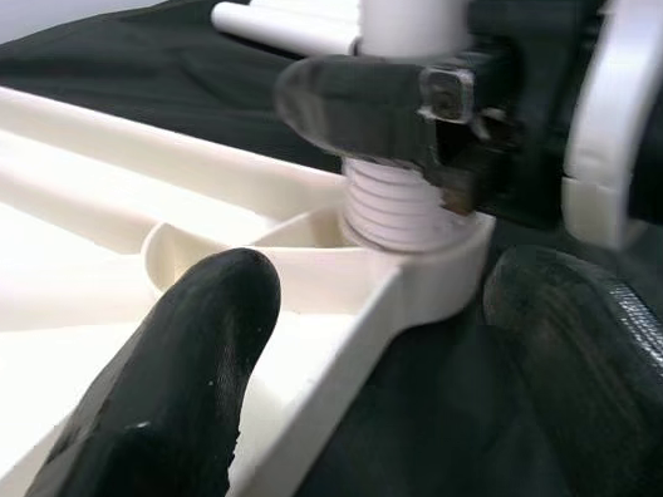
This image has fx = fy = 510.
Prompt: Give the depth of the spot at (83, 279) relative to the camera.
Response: 17.5 cm

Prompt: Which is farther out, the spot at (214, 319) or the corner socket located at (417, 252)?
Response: The corner socket located at (417, 252)

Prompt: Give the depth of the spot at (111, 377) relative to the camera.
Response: 6.4 cm

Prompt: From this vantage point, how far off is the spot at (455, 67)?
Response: 10.4 cm

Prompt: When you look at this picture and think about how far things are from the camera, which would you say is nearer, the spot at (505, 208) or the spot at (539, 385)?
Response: The spot at (539, 385)

